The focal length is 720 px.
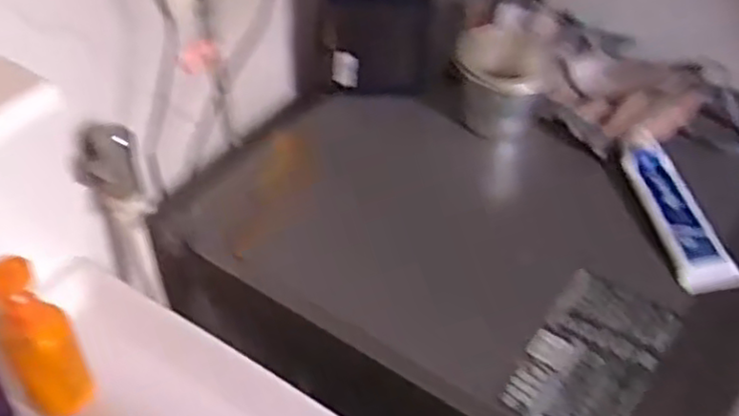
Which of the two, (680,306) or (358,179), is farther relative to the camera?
(358,179)

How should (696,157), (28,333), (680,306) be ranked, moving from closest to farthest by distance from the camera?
(28,333) → (680,306) → (696,157)

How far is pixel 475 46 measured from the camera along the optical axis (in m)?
0.817

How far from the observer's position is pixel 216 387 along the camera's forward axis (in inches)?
23.70

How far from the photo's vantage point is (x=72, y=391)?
0.584 m

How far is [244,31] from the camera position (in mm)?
731

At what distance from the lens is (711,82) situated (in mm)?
821

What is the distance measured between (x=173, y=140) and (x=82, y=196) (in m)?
0.122

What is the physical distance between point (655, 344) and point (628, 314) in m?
0.033

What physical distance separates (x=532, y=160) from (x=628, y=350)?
25.2 centimetres

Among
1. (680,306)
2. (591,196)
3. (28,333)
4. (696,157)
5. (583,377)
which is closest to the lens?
(28,333)

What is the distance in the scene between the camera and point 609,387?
1.949 ft

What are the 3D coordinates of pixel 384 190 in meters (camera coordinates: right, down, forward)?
(0.015, -0.019, 0.811)

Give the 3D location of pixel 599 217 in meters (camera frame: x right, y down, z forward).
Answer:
(0.231, 0.011, 0.757)

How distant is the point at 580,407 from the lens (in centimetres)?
58.7

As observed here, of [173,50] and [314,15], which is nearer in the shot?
[173,50]

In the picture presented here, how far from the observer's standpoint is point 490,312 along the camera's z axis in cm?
69.8

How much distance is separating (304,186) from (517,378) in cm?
33.5

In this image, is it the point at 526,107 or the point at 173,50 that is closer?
the point at 173,50

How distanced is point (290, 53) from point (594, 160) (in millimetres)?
362

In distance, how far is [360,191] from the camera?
816 mm

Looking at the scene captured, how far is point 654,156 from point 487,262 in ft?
0.653

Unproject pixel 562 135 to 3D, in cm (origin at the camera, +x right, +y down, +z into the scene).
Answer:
(20.9, -7.7, 82.1)
